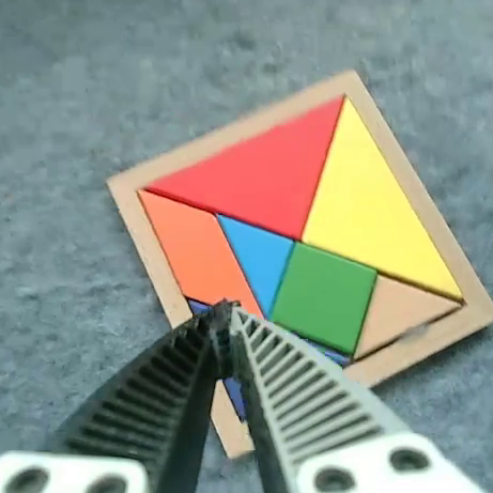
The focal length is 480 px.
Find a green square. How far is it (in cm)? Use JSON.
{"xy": [324, 293], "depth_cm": 19.0}
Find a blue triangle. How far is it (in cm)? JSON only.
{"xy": [262, 250], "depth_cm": 19.3}
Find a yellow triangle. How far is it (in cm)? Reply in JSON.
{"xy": [361, 218], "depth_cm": 19.8}
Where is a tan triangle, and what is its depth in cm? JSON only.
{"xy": [400, 306], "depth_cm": 19.0}
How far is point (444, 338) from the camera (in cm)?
18.9
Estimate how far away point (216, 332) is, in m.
0.12
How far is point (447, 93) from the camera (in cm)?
22.1
